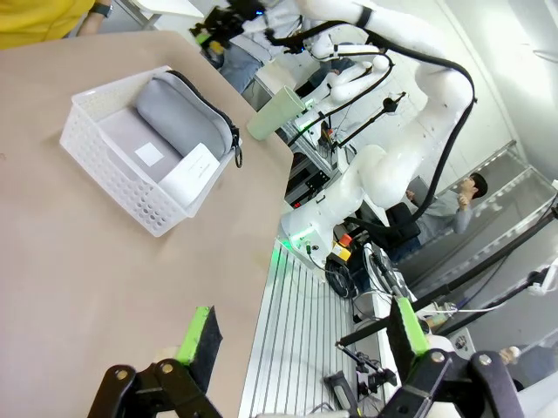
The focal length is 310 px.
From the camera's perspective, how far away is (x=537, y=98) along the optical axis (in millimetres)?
1659

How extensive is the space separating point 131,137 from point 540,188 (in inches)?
121.08

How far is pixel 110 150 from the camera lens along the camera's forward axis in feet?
1.07

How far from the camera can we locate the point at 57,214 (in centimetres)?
29.2

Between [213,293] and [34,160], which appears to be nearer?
[34,160]

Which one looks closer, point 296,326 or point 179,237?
point 179,237

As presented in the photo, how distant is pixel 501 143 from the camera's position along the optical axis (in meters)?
2.46

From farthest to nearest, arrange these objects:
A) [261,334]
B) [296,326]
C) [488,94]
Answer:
1. [488,94]
2. [296,326]
3. [261,334]

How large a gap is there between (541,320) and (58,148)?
9.439 feet

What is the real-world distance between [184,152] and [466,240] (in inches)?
107.78

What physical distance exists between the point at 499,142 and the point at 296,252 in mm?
2645

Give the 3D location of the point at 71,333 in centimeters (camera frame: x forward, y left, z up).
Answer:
(24.1, 20.5, -10.3)

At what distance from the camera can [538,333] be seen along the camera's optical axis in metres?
1.79

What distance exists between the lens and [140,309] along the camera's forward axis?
0.32 metres

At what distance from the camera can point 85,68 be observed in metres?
0.45

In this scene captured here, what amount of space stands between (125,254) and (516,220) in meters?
2.93

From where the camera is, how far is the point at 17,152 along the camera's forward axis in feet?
0.89

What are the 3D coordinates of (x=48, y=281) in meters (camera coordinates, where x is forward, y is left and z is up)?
(0.247, 0.235, -0.056)

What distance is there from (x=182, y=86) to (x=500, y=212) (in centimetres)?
287.1

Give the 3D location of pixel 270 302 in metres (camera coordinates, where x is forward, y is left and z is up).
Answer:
(0.765, 0.037, -0.192)

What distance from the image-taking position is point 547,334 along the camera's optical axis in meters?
1.71

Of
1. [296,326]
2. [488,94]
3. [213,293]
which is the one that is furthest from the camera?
[488,94]

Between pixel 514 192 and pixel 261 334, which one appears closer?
pixel 261 334
